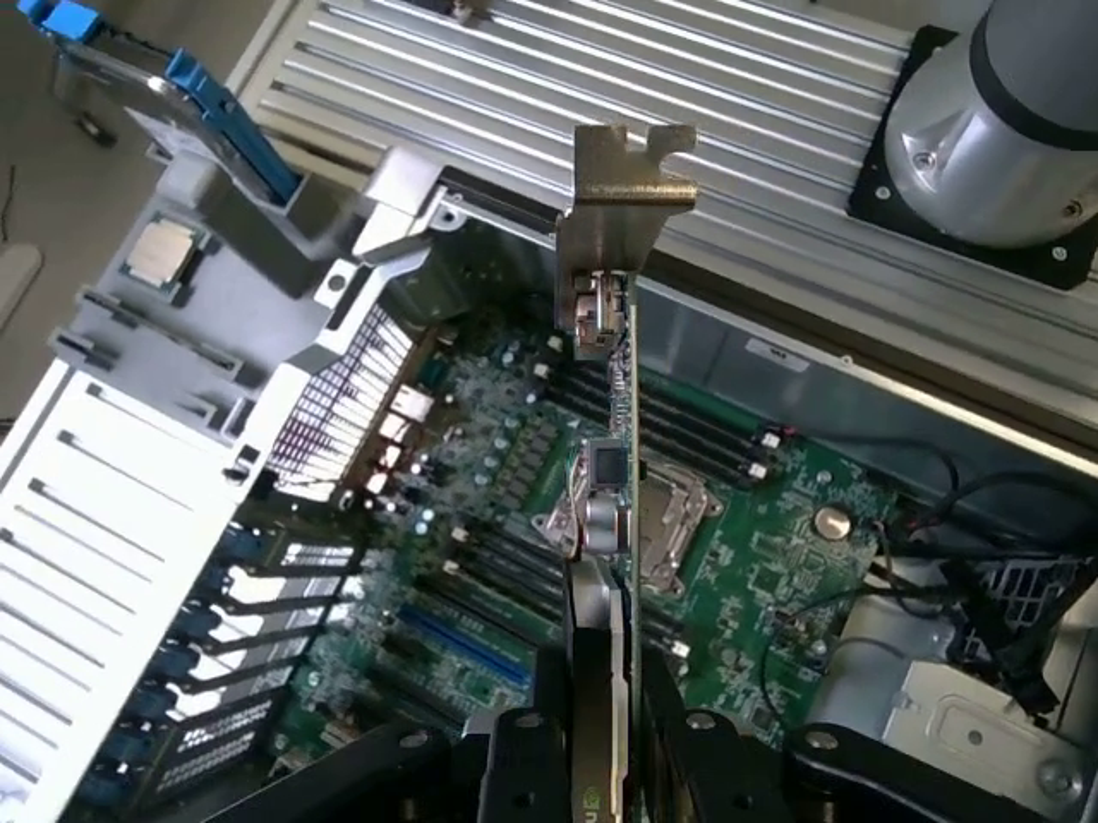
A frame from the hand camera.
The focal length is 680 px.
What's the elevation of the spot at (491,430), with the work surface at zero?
It's 0.022 metres up.
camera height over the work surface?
The camera is at 0.452 metres.
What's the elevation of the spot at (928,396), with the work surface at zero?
Its height is 0.174 metres.
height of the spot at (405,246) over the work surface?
It's 0.162 metres up.
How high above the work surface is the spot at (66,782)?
Its height is 0.174 metres.
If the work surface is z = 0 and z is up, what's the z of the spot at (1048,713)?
Its height is 0.104 metres.
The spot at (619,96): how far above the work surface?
Its height is 0.000 metres.
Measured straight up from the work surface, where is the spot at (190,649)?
It's 0.138 metres up.
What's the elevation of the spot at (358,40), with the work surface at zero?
It's 0.000 metres up.
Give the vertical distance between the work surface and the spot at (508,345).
It's 0.025 metres up.
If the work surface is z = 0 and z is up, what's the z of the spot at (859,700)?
Its height is 0.018 metres.
